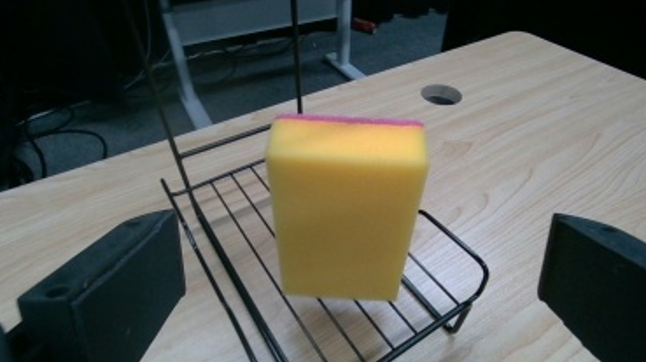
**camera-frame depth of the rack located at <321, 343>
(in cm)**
25.0

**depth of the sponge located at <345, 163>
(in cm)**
15.9

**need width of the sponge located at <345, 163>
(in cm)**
6.6

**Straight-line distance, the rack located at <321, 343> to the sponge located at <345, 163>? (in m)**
0.142

